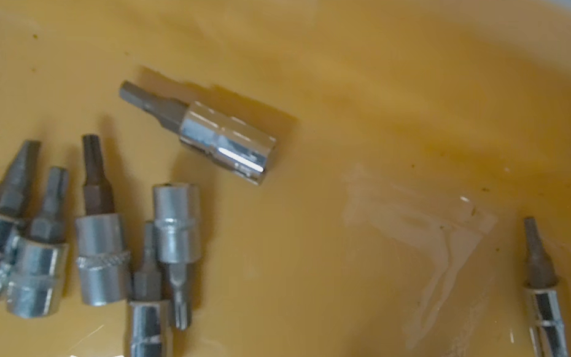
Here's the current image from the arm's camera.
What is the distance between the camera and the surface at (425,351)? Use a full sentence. Measured from the camera, the surface at (425,351) is 11.7 cm away.
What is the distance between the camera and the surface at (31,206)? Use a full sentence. Measured from the camera, the surface at (31,206) is 10.8 cm away.
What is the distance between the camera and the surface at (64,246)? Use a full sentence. Measured from the camera, the surface at (64,246) is 10.7 cm away.
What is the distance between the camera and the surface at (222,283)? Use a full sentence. Measured from the camera, the surface at (222,283) is 11.3 cm away.
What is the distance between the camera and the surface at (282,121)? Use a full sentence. Measured from the camera, the surface at (282,121) is 10.9 cm away.
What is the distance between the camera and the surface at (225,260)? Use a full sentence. Measured from the camera, the surface at (225,260) is 11.3 cm away.
